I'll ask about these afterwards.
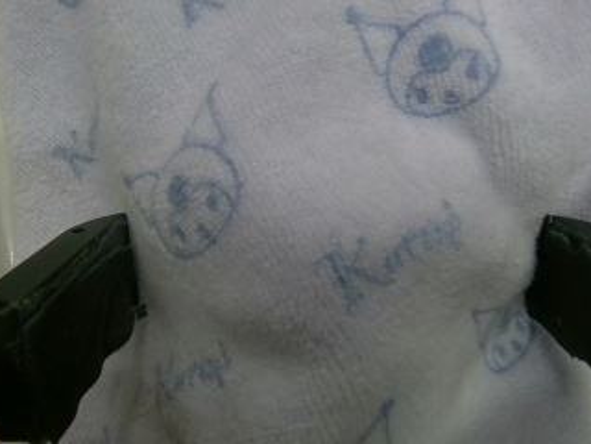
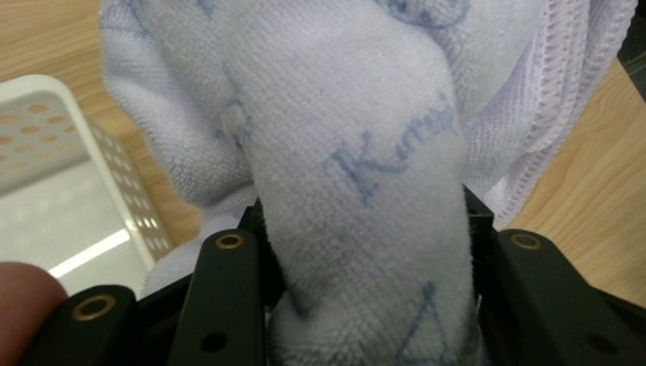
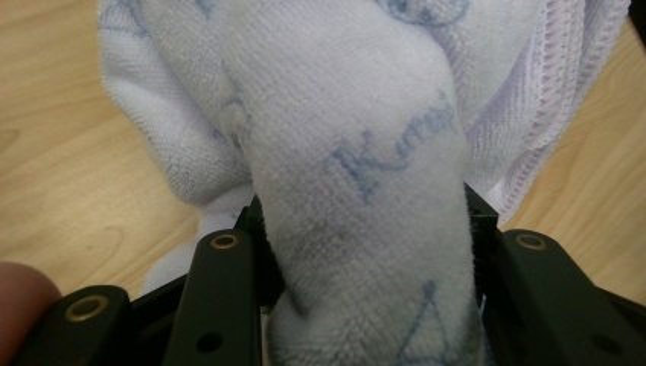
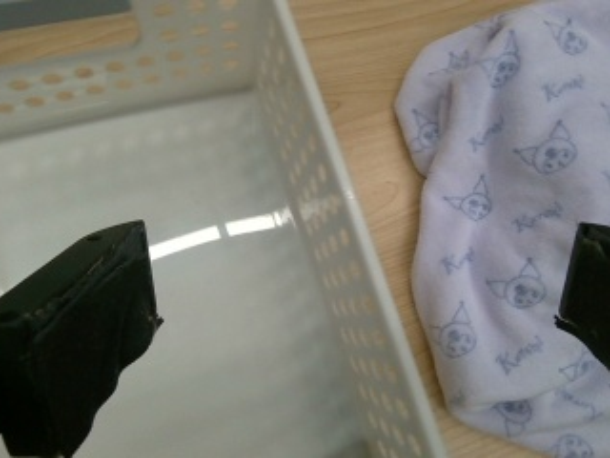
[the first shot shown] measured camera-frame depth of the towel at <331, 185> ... 6.2 centimetres
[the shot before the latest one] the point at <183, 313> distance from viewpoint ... 5.6 centimetres
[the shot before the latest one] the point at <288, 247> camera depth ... 6.6 centimetres
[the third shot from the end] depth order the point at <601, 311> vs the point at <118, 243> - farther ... The point at <118, 243>
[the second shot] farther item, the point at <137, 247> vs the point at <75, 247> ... The point at <75, 247>
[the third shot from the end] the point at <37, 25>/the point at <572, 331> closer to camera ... The point at <572, 331>
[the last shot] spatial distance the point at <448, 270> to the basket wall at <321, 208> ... 8.9 centimetres
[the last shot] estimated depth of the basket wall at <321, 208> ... 19.9 centimetres
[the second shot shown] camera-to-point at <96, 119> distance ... 25.0 centimetres
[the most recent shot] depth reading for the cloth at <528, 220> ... 22.5 centimetres
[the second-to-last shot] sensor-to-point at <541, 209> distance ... 22.2 centimetres
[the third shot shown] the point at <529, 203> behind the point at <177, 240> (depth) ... 5.5 centimetres
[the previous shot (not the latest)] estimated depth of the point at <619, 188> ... 24.2 centimetres
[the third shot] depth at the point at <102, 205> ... 15.9 centimetres
